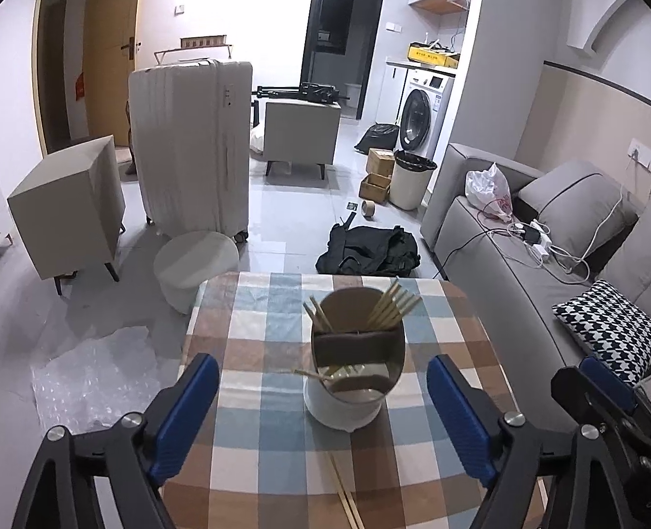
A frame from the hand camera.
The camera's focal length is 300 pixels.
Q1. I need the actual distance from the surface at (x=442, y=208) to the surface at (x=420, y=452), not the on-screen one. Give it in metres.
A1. 1.06

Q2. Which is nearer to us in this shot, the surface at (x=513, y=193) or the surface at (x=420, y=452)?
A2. surface at (x=420, y=452)

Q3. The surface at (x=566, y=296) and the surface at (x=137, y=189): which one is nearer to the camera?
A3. surface at (x=566, y=296)

